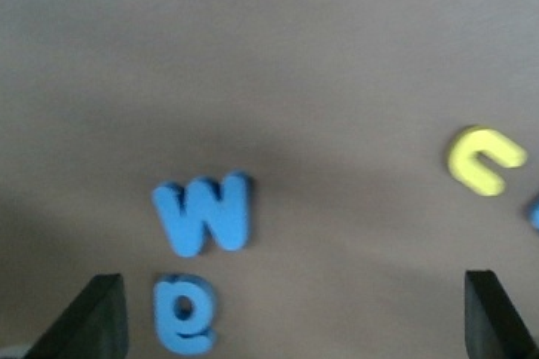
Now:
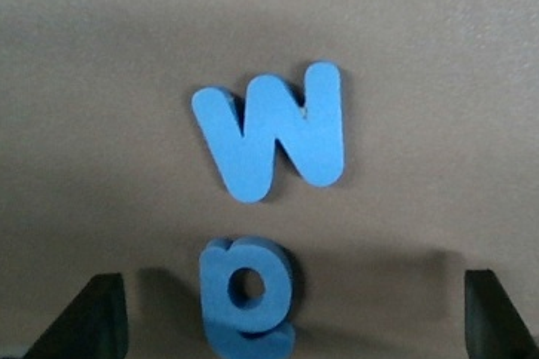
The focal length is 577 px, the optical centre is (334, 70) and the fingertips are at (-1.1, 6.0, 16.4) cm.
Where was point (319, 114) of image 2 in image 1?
[230, 207]
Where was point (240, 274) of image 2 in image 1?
[179, 299]
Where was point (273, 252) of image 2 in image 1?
[201, 288]
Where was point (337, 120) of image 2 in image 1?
[242, 211]
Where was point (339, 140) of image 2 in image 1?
[243, 223]
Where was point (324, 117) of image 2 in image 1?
[233, 209]
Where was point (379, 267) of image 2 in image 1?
[269, 300]
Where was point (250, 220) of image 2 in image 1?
[187, 267]
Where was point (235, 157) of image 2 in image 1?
[177, 230]
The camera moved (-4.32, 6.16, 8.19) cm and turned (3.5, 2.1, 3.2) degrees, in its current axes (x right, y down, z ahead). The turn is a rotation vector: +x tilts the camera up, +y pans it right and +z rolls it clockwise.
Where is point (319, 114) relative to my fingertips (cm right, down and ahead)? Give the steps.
Same point in image 1: (230, 207)
Lens distortion: small
Without the rotation = (230, 207) rotated by (-3.5, -2.1, -3.2) degrees = (215, 252)
Parallax in y = 252 - 114 = 138 px
Pixels from centre = 252 - 70 = 182 px
Depth = (focal length · move down - pixels from centre · move ahead) / parallax = (577 · 6.16 - 182 · 8.19) / 138 = (3554.32 - 1490.58) / 138 = 2063.74 / 138 = 15.0 cm
Right of the camera = (x - centre x) · depth / focal length = (319 - 334) · 15.0 / 577 = -0.4 cm
Down from the camera = (y - centre y) · depth / focal length = (114 - 70) · 15.0 / 577 = 1.1 cm
From the fingertips = (right, down, depth) - fingertips = (-0.4, 1.1, 15.0) - (-1.1, 6.0, 16.4) = (0.7, -4.9, -1.4) cm
Between the fingers? no
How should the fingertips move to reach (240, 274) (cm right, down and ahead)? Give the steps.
Same point in image 1: (179, 299)
Lens distortion: small
Without the rotation = (179, 299) rotated by (-3.5, -2.1, -3.2) degrees = (166, 353)
Parallax in y = 353 - 274 = 79 px
Pixels from centre = 353 - 70 = 283 px
Depth = (focal length · move down - pixels from centre · move ahead) / parallax = (577 · 6.16 - 283 · 8.19) / 79 = (3554.32 - 2317.77) / 79 = 1236.55 / 79 = 15.7 cm
Right of the camera = (x - centre x) · depth / focal length = (240 - 334) · 15.7 / 577 = -2.6 cm
Down from the camera = (y - centre y) · depth / focal length = (274 - 70) · 15.7 / 577 = 5.6 cm
From the fingertips = (right, down, depth) - fingertips = (-2.6, 5.6, 15.7) - (-1.1, 6.0, 16.4) = (-1.5, -0.4, -0.7) cm
Between the fingers? yes
